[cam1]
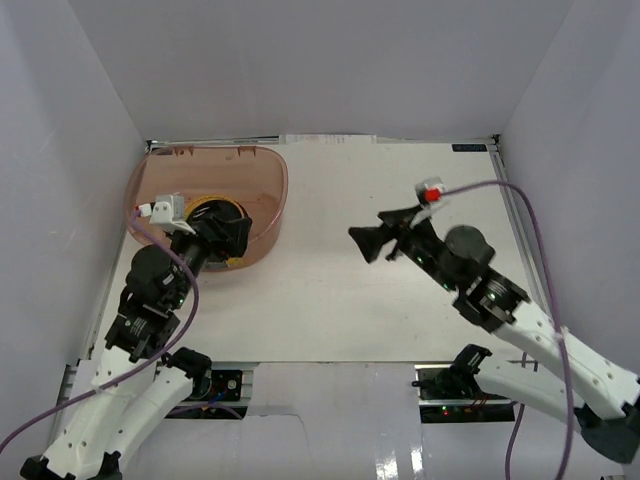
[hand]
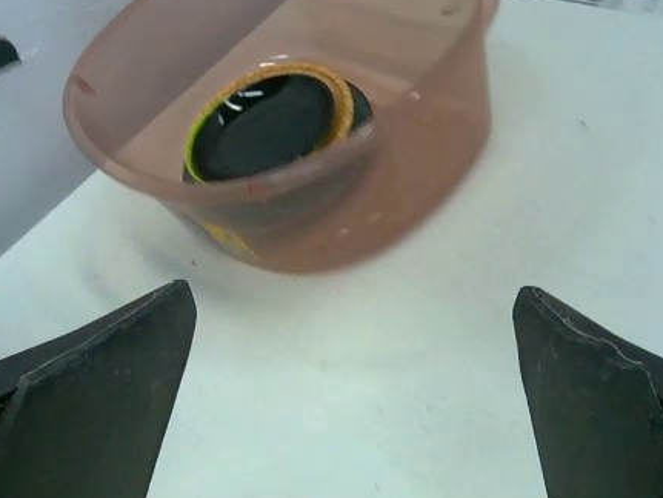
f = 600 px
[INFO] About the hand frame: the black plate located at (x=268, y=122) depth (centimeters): 59
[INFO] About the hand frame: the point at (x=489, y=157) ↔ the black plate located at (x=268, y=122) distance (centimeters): 22
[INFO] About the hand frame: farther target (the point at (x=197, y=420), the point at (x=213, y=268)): point at (x=213, y=268)
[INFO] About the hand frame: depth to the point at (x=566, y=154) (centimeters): 54
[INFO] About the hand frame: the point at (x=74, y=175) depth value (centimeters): 82
